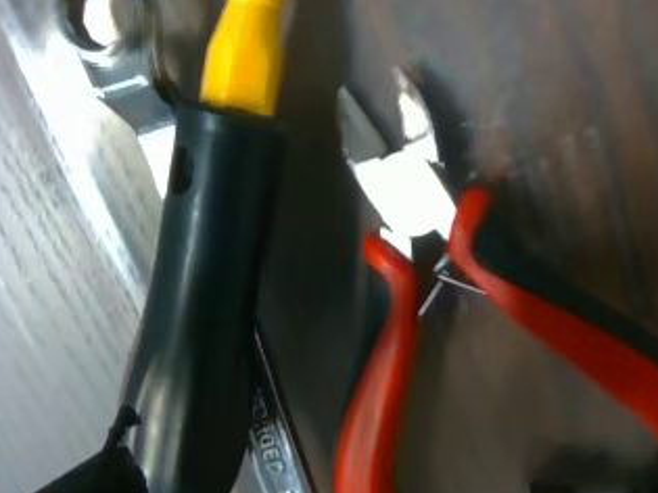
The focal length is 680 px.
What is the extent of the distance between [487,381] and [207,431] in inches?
2.30

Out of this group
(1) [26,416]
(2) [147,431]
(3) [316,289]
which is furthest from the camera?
(1) [26,416]

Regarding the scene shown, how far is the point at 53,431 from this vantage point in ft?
0.538

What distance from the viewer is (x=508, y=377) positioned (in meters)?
0.137

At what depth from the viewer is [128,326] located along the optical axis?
152 mm

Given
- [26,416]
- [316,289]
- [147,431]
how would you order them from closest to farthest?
[147,431] → [316,289] → [26,416]

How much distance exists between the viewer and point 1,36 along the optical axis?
138 millimetres

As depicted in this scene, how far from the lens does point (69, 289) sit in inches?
5.97

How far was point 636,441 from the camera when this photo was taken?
136 mm

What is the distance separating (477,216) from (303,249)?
0.124ft

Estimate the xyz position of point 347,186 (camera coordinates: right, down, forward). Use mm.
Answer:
(4, -12, 132)

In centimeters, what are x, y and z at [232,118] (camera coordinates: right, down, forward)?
(-1.5, -2.0, 10.8)

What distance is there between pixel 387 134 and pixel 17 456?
4.65 inches

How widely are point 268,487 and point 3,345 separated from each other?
68 millimetres

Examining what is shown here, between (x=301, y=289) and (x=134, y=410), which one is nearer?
(x=134, y=410)

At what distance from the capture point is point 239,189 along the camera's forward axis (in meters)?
0.110

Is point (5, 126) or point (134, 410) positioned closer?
point (134, 410)

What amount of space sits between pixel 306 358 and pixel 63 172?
0.063 meters

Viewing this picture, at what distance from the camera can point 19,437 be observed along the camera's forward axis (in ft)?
0.546

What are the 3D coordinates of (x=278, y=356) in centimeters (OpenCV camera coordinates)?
(-1.0, 2.3, 14.6)

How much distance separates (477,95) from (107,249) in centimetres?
8.2

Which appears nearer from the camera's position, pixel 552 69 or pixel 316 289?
pixel 552 69

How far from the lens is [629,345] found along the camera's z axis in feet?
0.361
